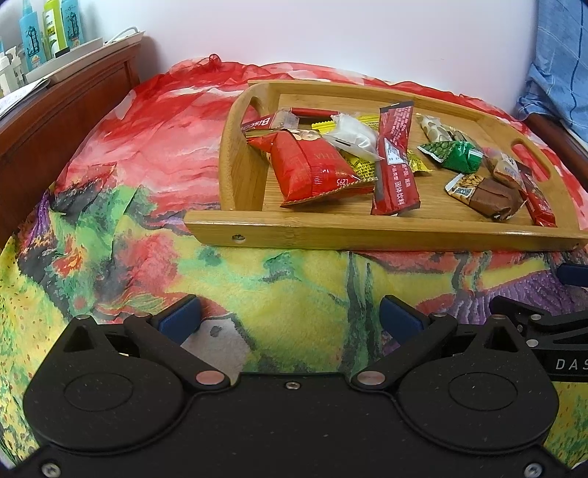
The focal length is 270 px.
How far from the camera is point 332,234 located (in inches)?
6.14

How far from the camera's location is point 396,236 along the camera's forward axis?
156mm

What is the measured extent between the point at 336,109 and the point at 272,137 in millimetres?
149

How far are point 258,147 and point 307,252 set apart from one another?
0.089m

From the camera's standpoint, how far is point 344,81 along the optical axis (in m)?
0.388

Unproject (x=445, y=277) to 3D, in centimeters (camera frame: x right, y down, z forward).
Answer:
(10.1, 3.0, 15.9)

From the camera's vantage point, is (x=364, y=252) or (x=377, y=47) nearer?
(x=364, y=252)

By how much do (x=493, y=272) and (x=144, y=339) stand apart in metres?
0.213

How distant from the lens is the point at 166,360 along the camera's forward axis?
0.211ft

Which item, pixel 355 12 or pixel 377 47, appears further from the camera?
pixel 377 47

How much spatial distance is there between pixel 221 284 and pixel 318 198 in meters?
0.077

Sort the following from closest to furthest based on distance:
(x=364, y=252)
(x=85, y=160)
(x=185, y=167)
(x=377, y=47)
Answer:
1. (x=364, y=252)
2. (x=185, y=167)
3. (x=85, y=160)
4. (x=377, y=47)

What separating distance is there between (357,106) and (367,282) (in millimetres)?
239

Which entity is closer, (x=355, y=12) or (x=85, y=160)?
(x=85, y=160)

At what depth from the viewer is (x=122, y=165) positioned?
9.38 inches

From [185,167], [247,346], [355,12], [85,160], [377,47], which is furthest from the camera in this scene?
[377,47]

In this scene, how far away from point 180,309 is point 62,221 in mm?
189

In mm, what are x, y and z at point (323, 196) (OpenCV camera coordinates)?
(18, -21, 161)

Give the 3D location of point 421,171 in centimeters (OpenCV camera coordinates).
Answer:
(11.3, -5.3, 21.7)

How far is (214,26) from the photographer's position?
457mm

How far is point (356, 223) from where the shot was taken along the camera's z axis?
0.152 m

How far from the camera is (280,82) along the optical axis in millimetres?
315

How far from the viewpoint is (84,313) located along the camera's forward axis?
0.140m
